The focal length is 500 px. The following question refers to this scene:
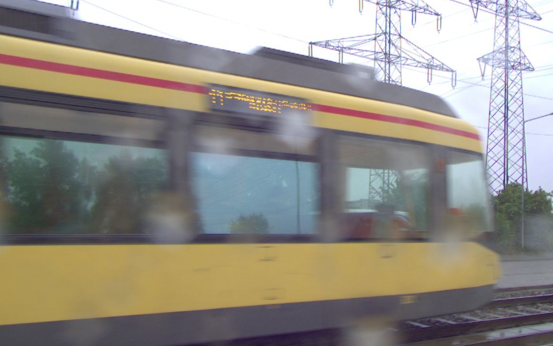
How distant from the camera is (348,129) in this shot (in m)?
6.12

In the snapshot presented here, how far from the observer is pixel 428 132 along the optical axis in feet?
22.2

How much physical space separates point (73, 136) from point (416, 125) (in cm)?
452

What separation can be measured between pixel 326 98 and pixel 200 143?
2381 millimetres

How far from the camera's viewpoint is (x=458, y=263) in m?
6.84

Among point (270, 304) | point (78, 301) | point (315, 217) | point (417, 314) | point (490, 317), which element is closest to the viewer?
point (78, 301)

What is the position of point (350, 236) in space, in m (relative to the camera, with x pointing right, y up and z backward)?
(0.86, -0.71, -5.81)

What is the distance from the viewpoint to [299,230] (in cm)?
566

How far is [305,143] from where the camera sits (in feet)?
19.1

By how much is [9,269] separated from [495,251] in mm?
6317

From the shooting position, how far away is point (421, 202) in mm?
6582

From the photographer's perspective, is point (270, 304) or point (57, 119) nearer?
point (270, 304)

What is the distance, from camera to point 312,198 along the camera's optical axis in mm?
5789

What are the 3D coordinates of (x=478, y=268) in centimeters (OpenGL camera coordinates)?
(290, -131, -708)

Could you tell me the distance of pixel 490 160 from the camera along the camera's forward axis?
748 cm

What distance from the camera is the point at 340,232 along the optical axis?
595 cm

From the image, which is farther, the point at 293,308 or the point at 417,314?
the point at 417,314

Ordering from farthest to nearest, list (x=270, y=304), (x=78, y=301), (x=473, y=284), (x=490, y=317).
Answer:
(x=490, y=317) > (x=473, y=284) > (x=270, y=304) > (x=78, y=301)

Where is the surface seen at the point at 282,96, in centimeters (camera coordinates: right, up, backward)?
(7, 81, -570)

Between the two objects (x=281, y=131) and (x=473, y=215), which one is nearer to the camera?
(x=281, y=131)

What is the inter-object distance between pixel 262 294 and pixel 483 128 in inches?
166

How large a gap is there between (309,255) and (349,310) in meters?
0.86

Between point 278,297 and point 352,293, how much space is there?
1.03 m
